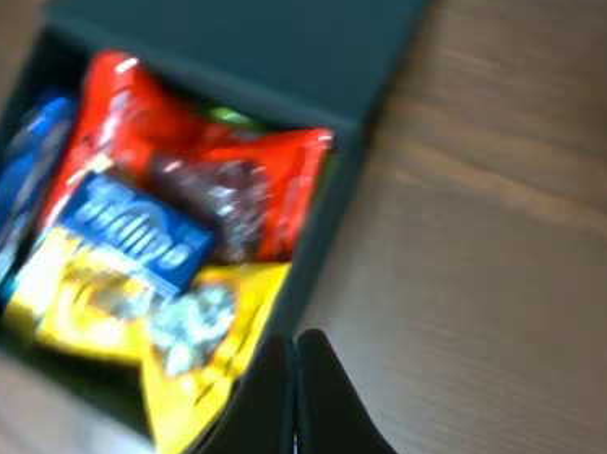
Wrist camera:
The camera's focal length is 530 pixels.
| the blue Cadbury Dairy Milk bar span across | 3.9 centimetres |
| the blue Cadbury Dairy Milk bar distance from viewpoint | 27.2 centimetres |
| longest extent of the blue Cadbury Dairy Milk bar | 7.8 centimetres |
